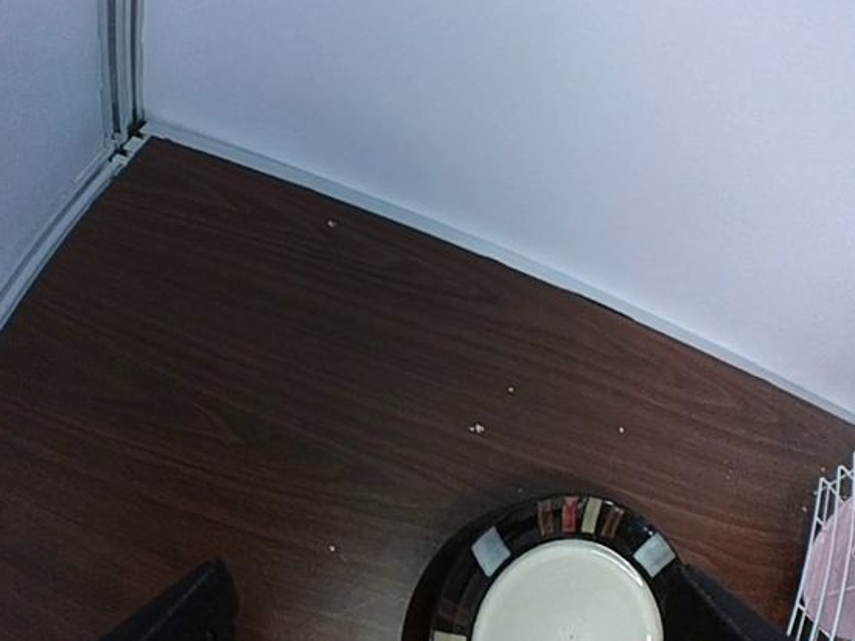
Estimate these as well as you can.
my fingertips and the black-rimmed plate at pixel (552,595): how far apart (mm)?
Approximately 270 mm.

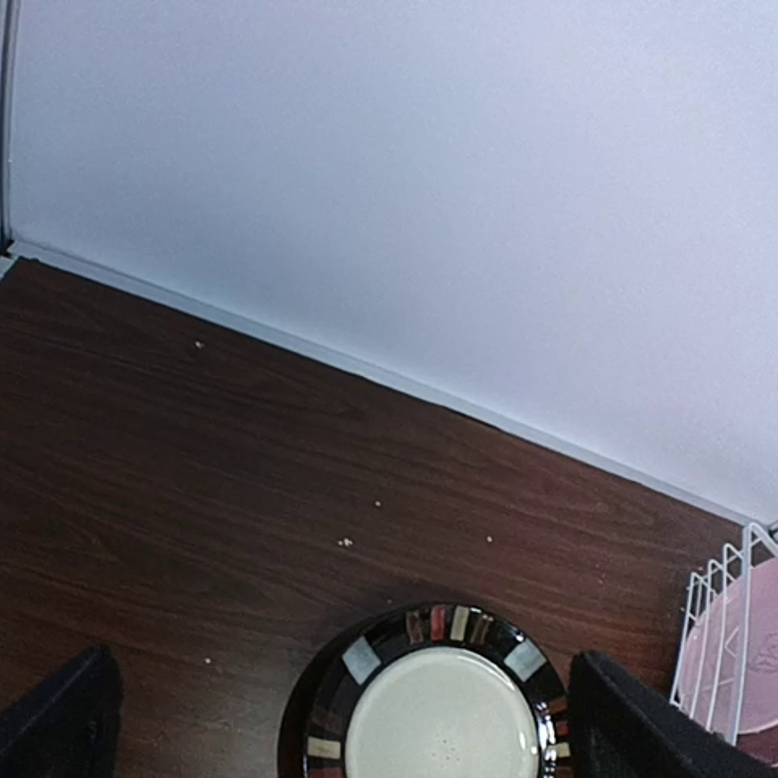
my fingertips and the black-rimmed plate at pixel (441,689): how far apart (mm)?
Approximately 306 mm.

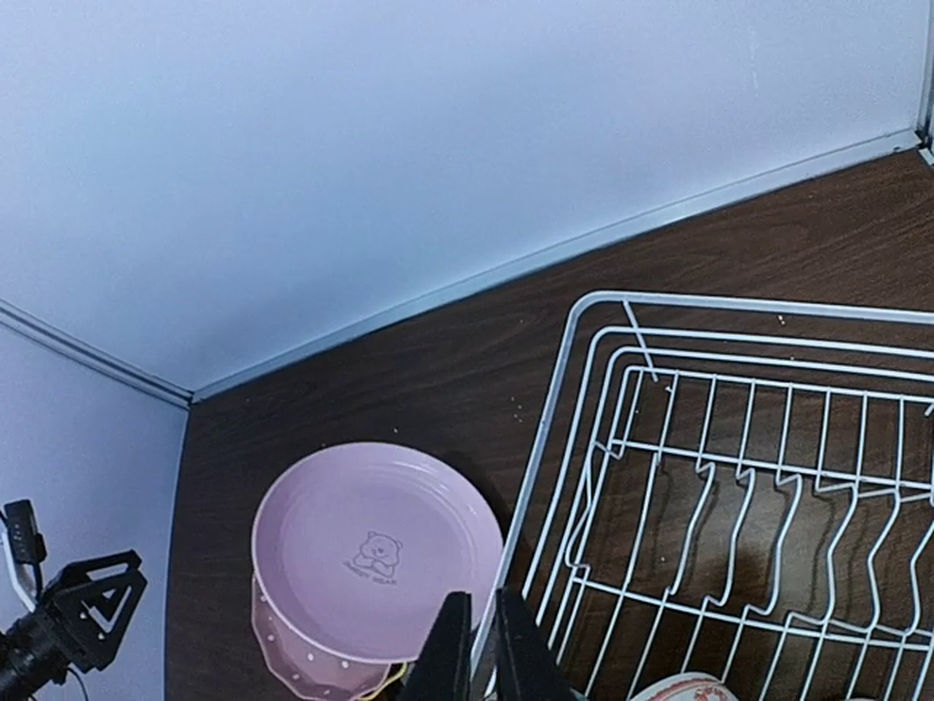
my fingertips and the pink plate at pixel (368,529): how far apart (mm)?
Approximately 388 mm.

